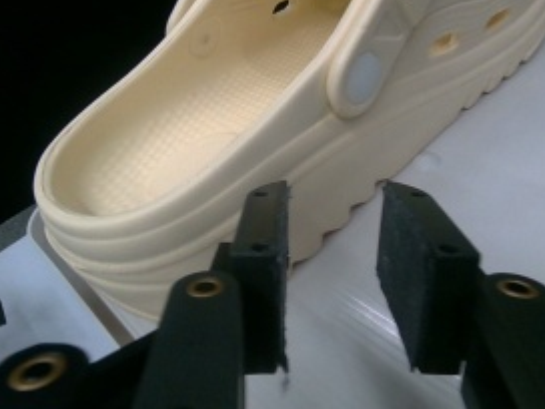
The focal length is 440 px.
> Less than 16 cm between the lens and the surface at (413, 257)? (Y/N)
Y
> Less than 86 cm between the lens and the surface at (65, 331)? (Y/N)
Y
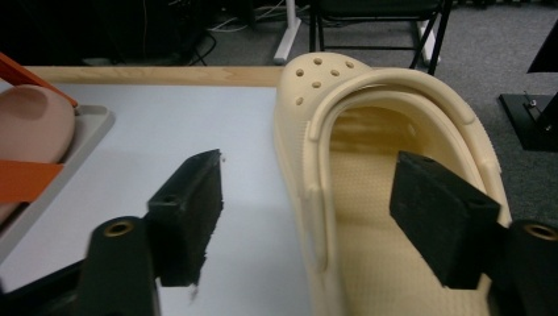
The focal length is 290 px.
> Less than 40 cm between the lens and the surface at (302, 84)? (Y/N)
Y
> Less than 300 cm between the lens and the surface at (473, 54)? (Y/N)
Y
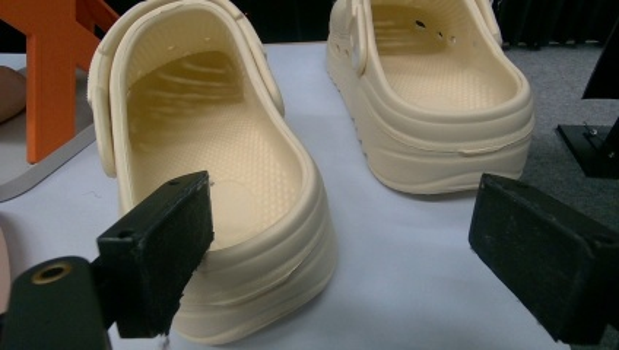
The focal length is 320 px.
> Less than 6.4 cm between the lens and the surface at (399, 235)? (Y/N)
N
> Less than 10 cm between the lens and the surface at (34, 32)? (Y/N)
N
